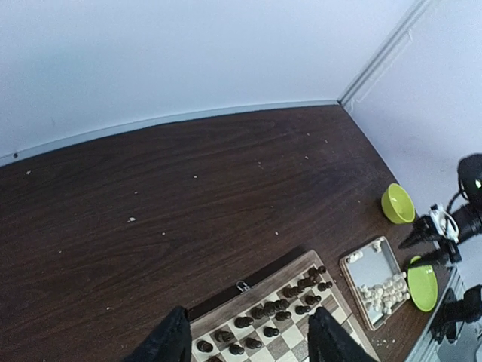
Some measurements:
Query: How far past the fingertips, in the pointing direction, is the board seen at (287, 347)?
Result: Approximately 13.9 centimeters.
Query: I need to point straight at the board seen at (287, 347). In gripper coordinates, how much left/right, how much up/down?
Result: To center the board seen at (287, 347) on the tool axis, the gripper moves 5.7 centimeters to the right and 26.5 centimeters down.
